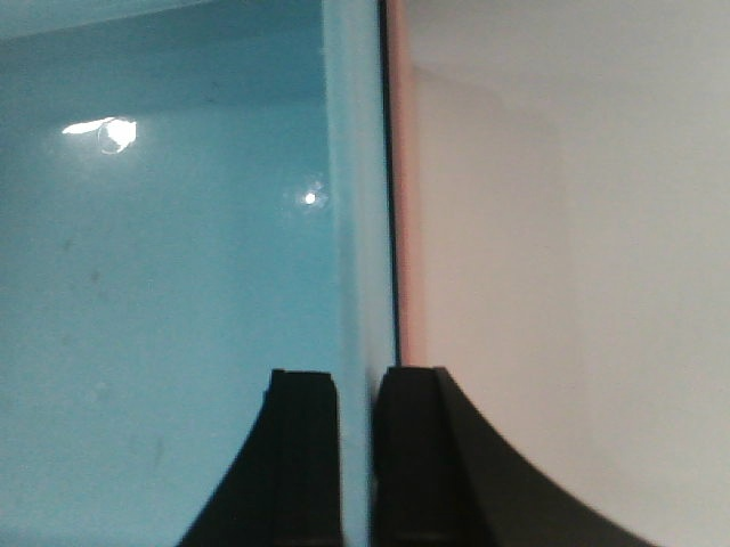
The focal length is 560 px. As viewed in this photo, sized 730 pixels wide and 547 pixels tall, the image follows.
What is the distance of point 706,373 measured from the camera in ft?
0.70

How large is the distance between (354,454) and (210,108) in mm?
176

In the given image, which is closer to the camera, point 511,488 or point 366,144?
point 511,488

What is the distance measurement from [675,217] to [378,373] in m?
0.16

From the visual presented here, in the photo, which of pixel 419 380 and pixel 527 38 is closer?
pixel 419 380

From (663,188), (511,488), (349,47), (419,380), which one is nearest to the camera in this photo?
(511,488)

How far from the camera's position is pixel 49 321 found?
24.2 centimetres

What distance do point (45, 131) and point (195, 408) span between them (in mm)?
137

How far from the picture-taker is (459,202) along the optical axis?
0.24m

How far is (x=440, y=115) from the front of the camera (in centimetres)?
24.6

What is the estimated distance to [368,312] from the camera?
13.3cm

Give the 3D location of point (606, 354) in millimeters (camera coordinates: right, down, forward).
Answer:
(95, 40, 224)

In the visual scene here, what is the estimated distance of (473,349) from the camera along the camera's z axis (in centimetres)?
23.6

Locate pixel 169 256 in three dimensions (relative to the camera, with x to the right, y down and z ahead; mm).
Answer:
(-78, 1, 226)

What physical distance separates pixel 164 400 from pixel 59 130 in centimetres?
12.4

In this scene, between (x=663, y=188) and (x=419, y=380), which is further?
(x=663, y=188)

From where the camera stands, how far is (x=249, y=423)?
0.754ft

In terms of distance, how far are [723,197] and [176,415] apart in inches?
9.03

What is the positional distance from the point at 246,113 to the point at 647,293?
0.17 meters

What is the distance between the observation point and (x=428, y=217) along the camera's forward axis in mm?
243

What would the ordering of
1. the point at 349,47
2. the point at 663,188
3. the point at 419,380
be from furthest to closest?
the point at 663,188, the point at 349,47, the point at 419,380

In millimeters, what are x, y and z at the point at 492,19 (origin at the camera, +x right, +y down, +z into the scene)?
(55, -102, 246)

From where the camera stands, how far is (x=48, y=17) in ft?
0.80
